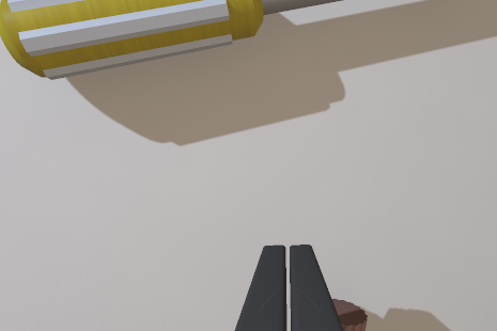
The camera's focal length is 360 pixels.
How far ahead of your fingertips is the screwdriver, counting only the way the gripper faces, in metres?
0.021 m.
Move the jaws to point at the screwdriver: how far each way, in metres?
Left by 0.023 m, up by 0.064 m.
